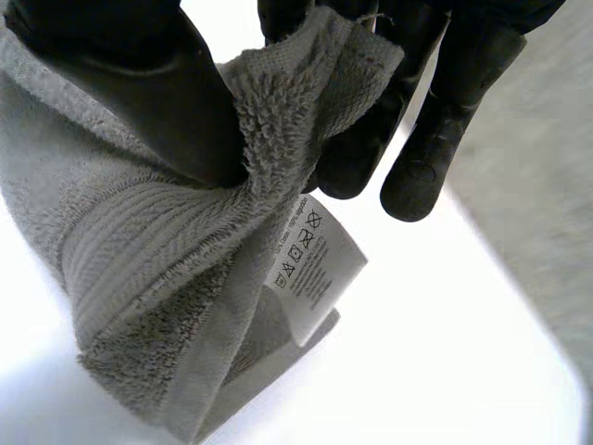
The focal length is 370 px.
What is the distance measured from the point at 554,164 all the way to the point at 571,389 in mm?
327

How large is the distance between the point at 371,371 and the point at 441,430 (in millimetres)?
85

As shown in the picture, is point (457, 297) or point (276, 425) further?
point (457, 297)

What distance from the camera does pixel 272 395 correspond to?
0.254m

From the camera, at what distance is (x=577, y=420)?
468 mm

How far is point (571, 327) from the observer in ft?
1.914

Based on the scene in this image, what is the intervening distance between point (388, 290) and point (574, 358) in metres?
0.408

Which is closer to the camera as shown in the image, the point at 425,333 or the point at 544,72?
the point at 425,333

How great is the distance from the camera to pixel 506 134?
592mm

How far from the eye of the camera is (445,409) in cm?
34.0

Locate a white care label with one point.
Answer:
[314, 263]

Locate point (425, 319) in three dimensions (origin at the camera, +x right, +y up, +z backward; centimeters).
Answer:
(14.8, -11.2, -40.7)

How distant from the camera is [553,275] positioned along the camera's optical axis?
586 millimetres

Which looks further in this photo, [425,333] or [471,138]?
[471,138]

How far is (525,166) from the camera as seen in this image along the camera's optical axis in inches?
22.90

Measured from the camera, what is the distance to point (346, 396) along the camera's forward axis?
0.288 metres

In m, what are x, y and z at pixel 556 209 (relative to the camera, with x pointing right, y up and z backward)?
(0.412, 0.015, -0.566)

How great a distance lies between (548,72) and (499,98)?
71mm

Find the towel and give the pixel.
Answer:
(138,269)
